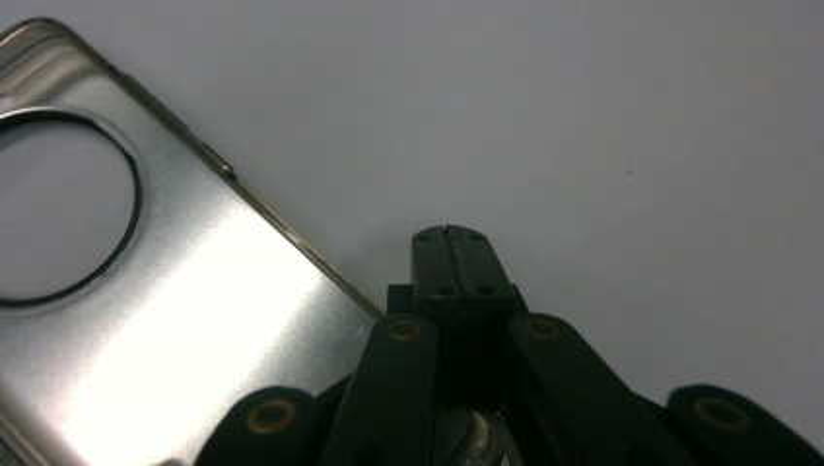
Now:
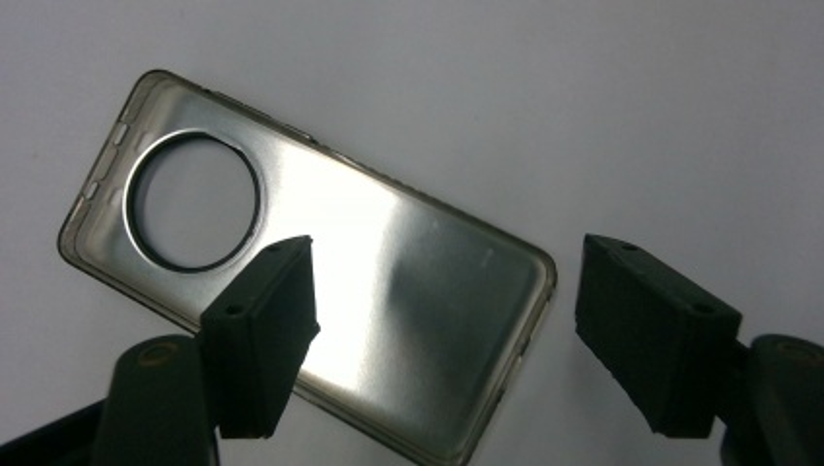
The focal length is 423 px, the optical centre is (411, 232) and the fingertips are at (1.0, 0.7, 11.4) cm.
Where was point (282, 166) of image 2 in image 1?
[183, 195]
